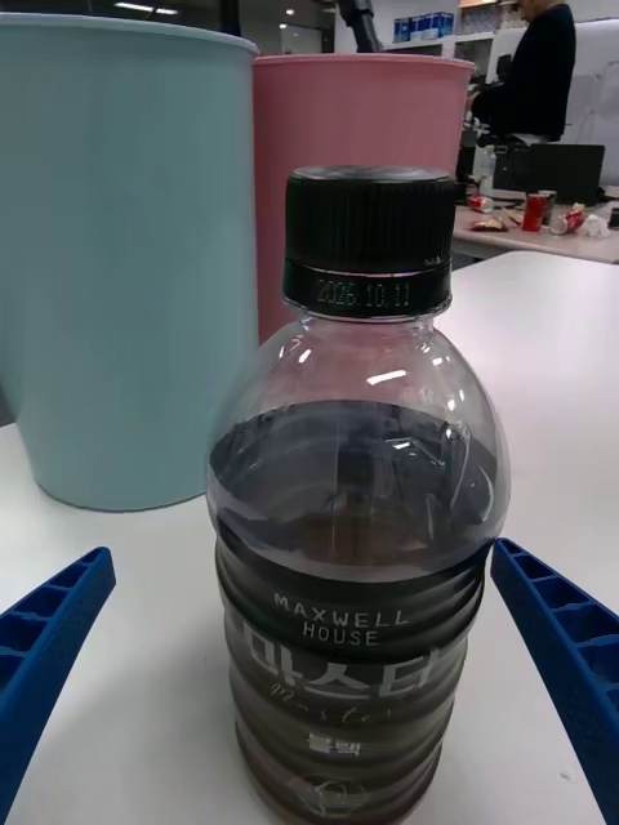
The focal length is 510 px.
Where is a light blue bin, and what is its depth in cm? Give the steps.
Location: (128, 279)
Endpoints: (128, 21), (128, 509)
Apparent size = 509 - 21 = 488 px
True size ~ 22.3 cm
Distance from the camera = focal length * true size / apparent size = 510 * 22.3 / 488 = 23.3 cm
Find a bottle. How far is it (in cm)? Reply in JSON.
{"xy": [355, 503], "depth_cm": 9.0}
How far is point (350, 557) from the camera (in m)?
0.091
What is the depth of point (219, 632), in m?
0.218
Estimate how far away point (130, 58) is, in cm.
18.3
